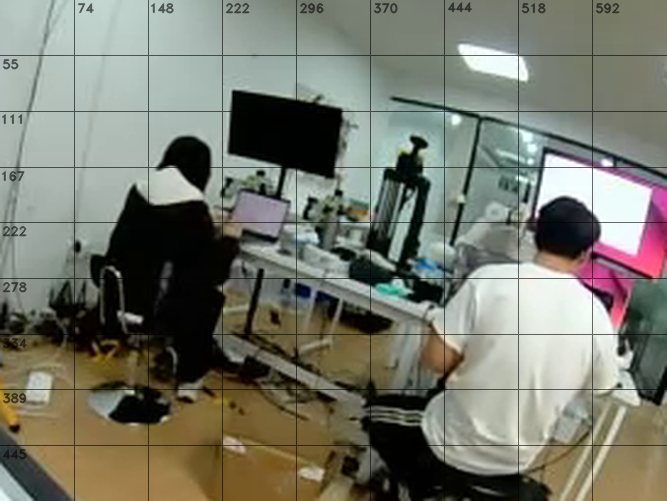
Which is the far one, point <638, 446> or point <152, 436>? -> Point <638, 446>, it's more distant.
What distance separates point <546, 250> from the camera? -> 4.5 feet or so.
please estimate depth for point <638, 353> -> Approximately 16.2 feet.
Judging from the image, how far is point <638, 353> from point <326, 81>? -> I get 14.2 feet.
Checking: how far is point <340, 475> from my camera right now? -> Around 6.4 feet.
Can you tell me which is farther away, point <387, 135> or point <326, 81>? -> Point <387, 135>.
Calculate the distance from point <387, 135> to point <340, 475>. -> 15.8 feet or so.
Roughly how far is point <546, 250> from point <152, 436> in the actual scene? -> About 5.1 feet apart.
